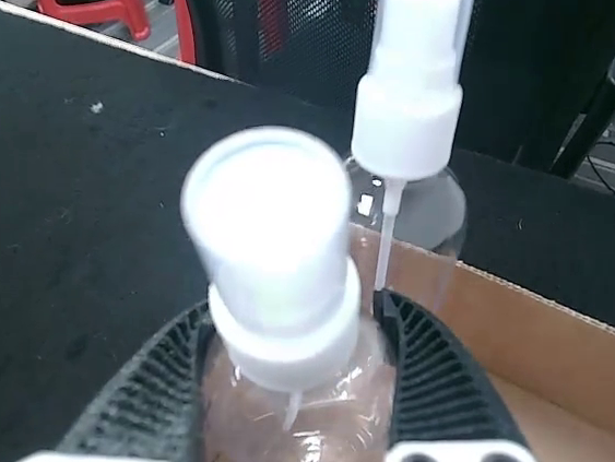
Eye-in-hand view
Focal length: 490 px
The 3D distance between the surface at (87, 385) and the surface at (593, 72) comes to 428 mm.
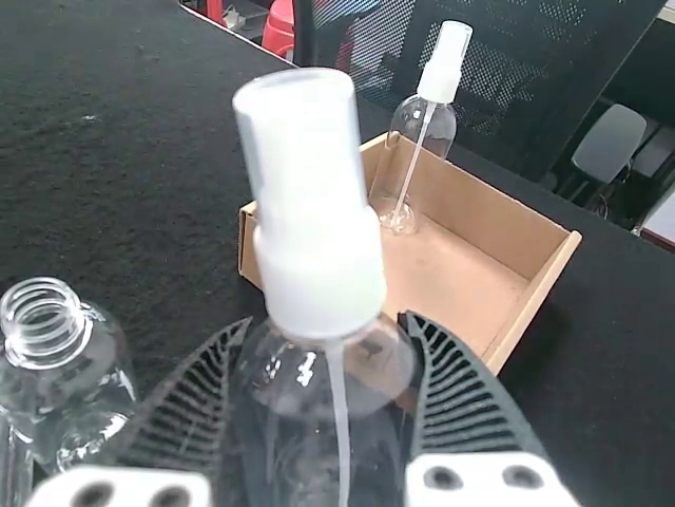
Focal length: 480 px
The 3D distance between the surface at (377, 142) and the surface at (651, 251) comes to 233 mm.
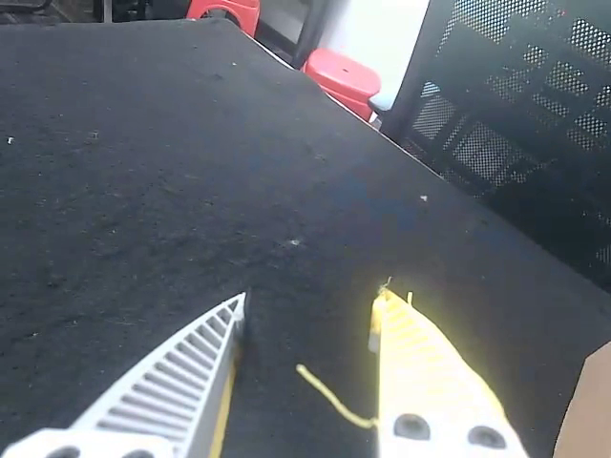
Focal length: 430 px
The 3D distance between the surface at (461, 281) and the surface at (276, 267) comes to 149 mm.
